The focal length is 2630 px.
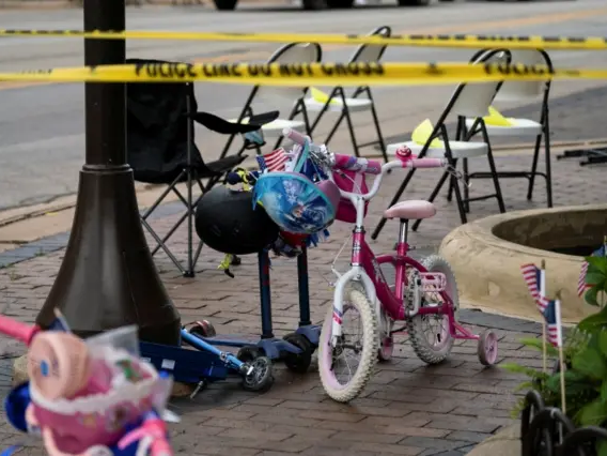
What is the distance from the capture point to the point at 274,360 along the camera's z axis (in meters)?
11.2

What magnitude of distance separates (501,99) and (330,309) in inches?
361

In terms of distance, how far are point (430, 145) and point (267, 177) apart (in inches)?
284

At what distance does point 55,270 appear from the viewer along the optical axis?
15.6m

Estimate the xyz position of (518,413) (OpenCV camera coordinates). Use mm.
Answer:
(697, 601, 8535)

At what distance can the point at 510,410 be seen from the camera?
33.5 ft

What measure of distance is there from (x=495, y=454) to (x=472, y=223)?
19.9ft

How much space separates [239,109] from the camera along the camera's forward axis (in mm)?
29715

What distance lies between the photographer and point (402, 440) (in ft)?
31.5

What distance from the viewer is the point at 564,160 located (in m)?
23.4

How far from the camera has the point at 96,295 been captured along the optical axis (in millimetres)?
10464

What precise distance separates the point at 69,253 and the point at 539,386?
3225 mm

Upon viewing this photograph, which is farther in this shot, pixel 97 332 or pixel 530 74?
pixel 97 332

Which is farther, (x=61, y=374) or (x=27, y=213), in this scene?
(x=27, y=213)

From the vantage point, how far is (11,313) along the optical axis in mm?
13484

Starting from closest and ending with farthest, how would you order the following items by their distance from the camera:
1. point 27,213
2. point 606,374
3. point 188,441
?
1. point 606,374
2. point 188,441
3. point 27,213

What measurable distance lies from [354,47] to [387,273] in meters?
33.3

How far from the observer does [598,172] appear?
2175 cm

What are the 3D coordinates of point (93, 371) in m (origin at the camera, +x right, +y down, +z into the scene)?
(-0.38, 0.26, 4.78)

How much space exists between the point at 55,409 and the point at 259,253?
20.7ft

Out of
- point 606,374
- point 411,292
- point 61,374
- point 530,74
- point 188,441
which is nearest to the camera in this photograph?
point 61,374

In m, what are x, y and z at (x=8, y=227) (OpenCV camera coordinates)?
(-2.09, 0.00, 18.58)
